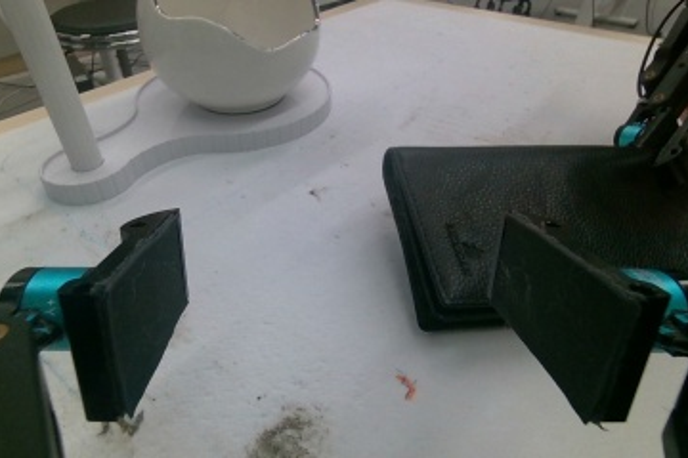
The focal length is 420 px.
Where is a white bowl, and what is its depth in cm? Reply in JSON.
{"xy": [230, 48], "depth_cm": 26.9}
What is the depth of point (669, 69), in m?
0.248
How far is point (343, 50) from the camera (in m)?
0.494
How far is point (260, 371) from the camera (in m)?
0.176
